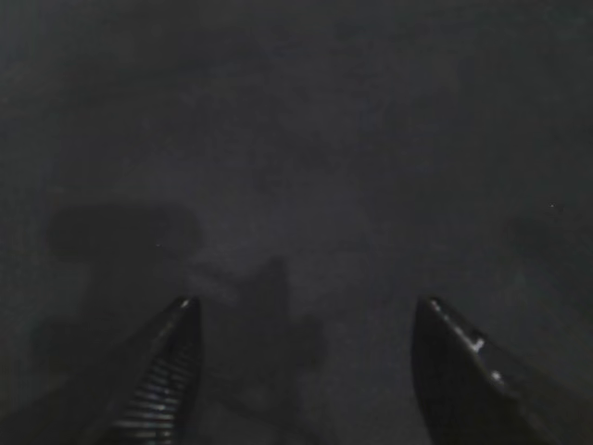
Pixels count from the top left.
From the look of it, the surface at 565,370 is 237 mm from the camera.
From the look of it, the surface at 359,297 is 246 mm from the camera.
From the look of it, the surface at 112,36 is 300 mm from the camera.
From the look of it, the surface at 346,349 is 237 mm from the camera.
